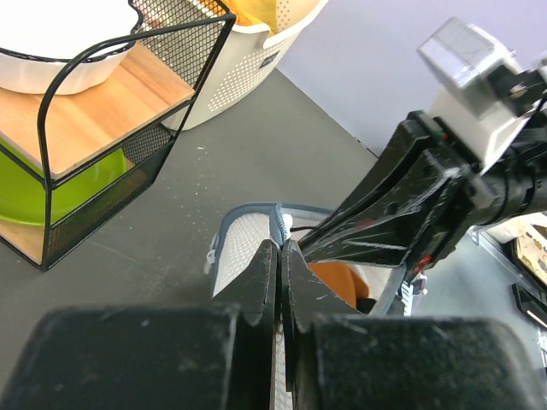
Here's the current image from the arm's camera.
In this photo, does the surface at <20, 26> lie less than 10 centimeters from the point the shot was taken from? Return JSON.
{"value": false}
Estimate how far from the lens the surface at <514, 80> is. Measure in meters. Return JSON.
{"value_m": 0.152}
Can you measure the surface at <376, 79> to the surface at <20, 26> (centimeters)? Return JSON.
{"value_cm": 64.2}
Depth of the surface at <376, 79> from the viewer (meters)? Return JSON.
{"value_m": 0.703}
